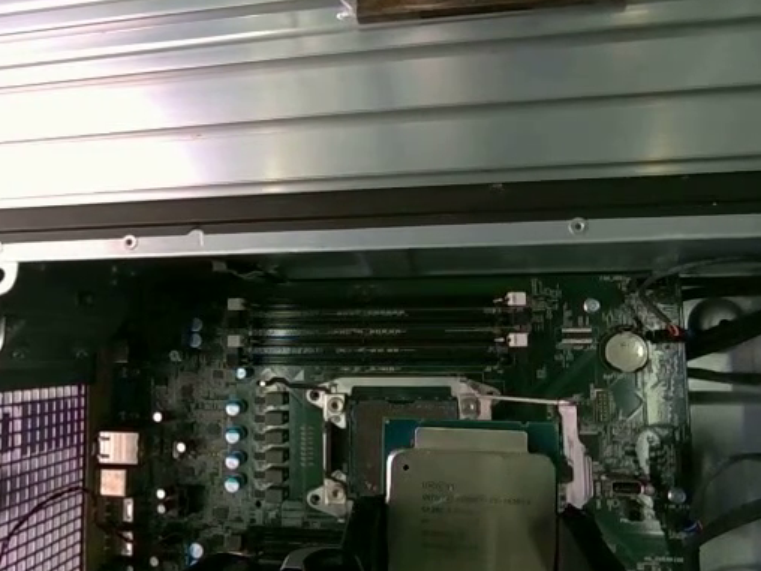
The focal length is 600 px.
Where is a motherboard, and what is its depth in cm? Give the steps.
Pixel: (276, 403)
Edge pixels: (98, 454), (688, 452)
Span in pixels = √((688 - 98)² + (454 - 452)²) = 590 px
Actual span ≈ 30.0 cm
Distance = focal length × actual span / span in pixels = 600 × 30.0 / 590 = 30.5 cm
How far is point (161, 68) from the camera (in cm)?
38.4
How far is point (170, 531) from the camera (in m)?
0.33
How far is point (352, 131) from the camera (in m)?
0.35
